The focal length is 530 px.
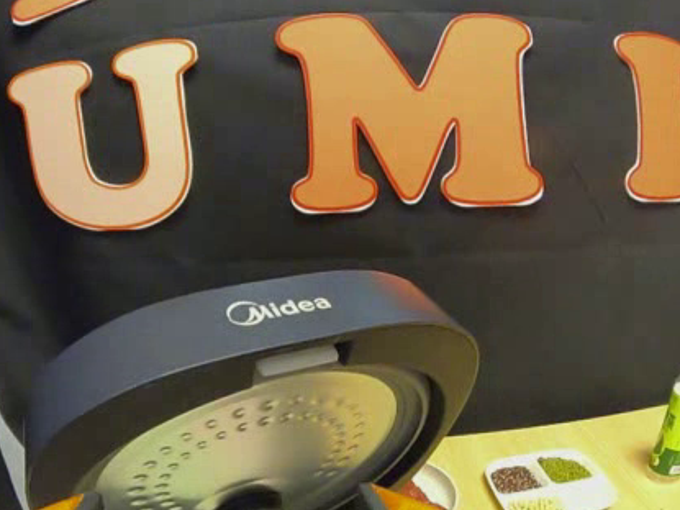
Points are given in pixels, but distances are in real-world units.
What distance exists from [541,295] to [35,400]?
672 millimetres

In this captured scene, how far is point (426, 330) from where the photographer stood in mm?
202

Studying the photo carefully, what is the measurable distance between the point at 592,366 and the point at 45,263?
0.927 m

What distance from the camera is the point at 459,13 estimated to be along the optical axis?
0.643 meters

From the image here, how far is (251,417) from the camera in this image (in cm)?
23.0

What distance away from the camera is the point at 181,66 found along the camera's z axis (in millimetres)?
678

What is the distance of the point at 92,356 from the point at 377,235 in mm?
561

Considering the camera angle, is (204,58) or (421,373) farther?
(204,58)

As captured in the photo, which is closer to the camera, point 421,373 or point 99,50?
point 421,373

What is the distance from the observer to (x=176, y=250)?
745 millimetres

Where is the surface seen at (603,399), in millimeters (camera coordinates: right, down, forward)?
(432, 245, 731)

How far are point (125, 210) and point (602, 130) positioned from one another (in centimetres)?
71.9

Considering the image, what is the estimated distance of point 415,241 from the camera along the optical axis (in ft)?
2.321

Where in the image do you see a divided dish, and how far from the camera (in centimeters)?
(546, 482), 59.6 centimeters

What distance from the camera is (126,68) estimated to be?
0.683 metres

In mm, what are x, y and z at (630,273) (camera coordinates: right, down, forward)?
(433, 24, 689)

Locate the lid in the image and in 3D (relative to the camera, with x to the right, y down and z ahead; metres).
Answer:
(258, 404), at (-0.035, 0.076, 0.224)

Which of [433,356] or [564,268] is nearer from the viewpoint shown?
[433,356]

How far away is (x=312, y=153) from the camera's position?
2.244ft
